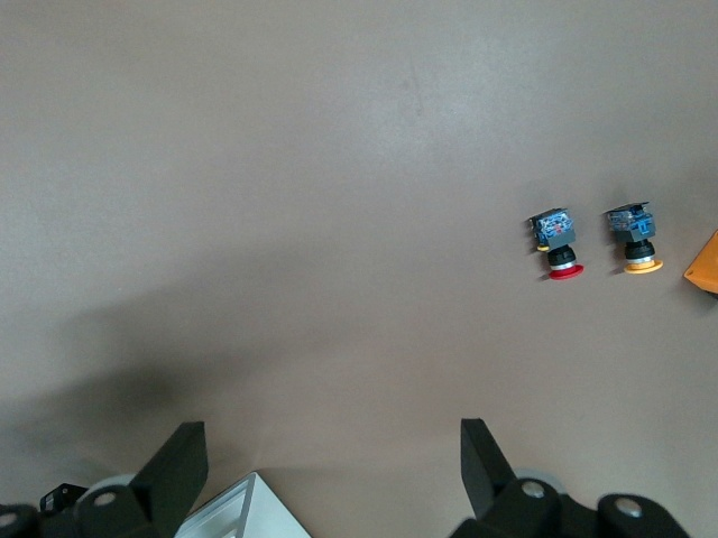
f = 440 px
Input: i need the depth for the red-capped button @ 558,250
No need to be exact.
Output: approximately 493 mm
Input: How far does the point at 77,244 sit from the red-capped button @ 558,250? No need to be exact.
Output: approximately 530 mm
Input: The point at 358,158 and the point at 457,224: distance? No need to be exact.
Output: approximately 135 mm
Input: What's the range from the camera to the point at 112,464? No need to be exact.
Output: approximately 517 mm
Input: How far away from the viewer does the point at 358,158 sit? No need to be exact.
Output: approximately 472 mm
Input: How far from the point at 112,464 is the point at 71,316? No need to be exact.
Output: approximately 188 mm
